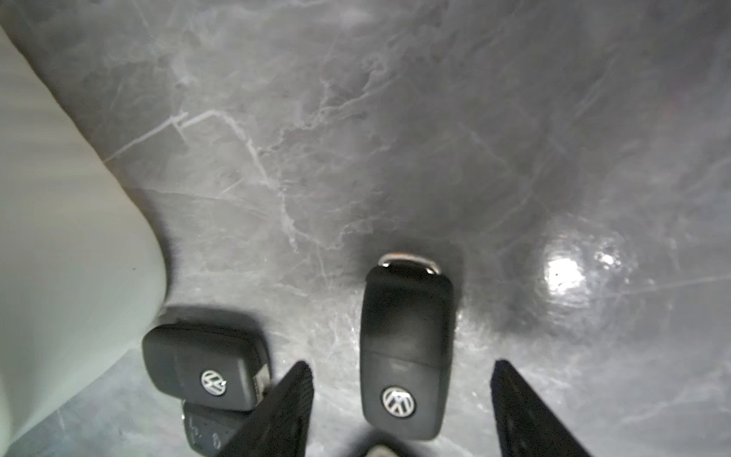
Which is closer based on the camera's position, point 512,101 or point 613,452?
point 512,101

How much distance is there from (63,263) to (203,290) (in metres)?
0.051

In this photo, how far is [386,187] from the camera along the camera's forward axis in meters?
0.105

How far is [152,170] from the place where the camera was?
0.454 feet

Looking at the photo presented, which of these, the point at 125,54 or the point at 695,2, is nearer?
the point at 695,2

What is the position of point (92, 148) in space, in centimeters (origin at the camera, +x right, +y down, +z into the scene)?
(-12.7, -3.6, 14.6)

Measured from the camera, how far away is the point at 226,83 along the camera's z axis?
0.114m

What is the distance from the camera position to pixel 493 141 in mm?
89

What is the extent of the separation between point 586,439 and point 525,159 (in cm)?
10.3

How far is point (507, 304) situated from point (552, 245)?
0.083 ft

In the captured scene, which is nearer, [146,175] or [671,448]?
[671,448]

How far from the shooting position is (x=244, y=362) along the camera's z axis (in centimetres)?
13.5

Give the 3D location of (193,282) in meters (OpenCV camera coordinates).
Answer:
(-0.082, 0.024, 0.150)

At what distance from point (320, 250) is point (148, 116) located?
0.302 feet

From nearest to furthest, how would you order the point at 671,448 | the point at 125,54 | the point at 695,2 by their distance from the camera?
1. the point at 695,2
2. the point at 671,448
3. the point at 125,54

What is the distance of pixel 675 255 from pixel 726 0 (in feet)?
0.212

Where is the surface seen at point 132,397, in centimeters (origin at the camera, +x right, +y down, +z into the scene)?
(-14.1, 9.5, 19.6)

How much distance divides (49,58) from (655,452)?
0.288m

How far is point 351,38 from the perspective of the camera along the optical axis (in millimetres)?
94

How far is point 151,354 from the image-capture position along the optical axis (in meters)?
0.151

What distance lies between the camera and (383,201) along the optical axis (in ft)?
0.351

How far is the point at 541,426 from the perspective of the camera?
6.5cm

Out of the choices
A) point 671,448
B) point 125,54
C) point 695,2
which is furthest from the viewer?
point 125,54
